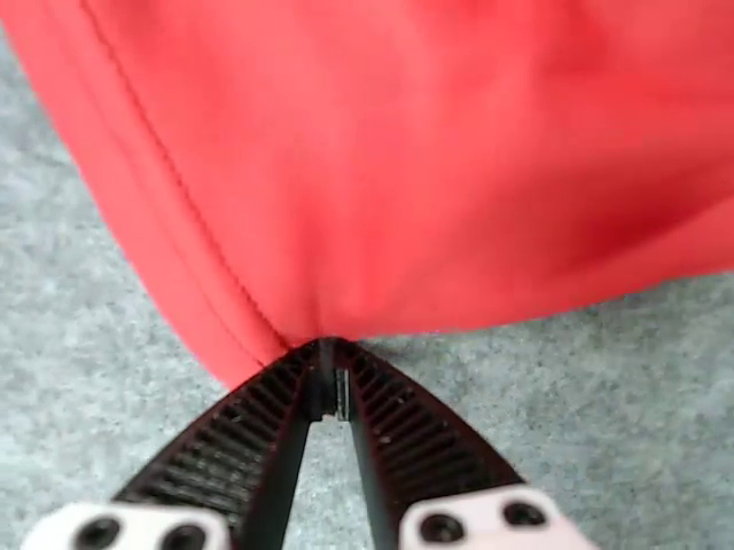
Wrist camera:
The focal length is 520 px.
Which object has the greater depth, pixel [34, 187] or pixel [124, 501]?
Answer: Pixel [34, 187]
Between pixel [232, 264] and pixel [467, 502], which is at greater depth?
Answer: Pixel [232, 264]
Estimate, in the real 3D scene, the distance from pixel [547, 254] to pixel [467, 502].
Answer: 0.062 m
i need the depth for pixel [262, 464]
Answer: 0.086 m
